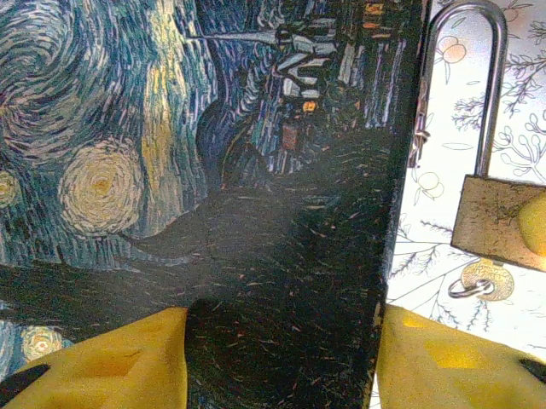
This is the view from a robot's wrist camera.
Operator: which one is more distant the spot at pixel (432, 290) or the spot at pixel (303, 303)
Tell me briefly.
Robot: The spot at pixel (432, 290), I'd say.
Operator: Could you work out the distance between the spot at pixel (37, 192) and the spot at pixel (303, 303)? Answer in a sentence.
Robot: I get 3.7 inches.
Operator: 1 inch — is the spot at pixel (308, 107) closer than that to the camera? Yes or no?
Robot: No
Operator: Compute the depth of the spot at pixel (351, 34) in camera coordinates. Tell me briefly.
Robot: 3.3 inches.
